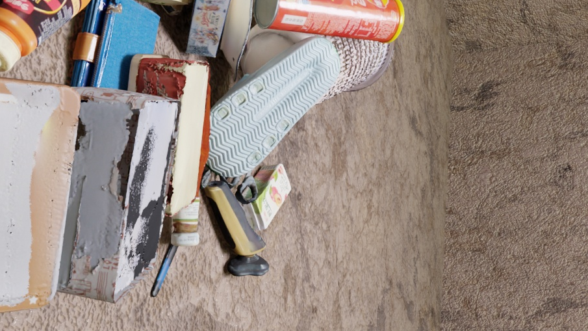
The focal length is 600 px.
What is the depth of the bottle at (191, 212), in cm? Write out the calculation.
Edges: (208, 84), (190, 246)
Real span ≈ 20.3 cm
Apparent span = √((208 - 190)² + (246 - 84)²) = 163 px
Depth = focal length × real span / apparent span = 600 × 20.3 / 163 = 74.7 cm
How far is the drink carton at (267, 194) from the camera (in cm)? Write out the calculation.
Edges: (283, 165), (250, 224)
Real span ≈ 10.7 cm
Apparent span = √((283 - 250)² + (224 - 165)²) = 68 px
Depth = focal length × real span / apparent span = 600 × 10.7 / 68 = 94.4 cm
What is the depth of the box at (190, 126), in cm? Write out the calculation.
Edges: (169, 58), (169, 214)
Real span ≈ 17.2 cm
Apparent span = 214 - 58 = 156 px
Depth = focal length × real span / apparent span = 600 × 17.2 / 156 = 66.2 cm
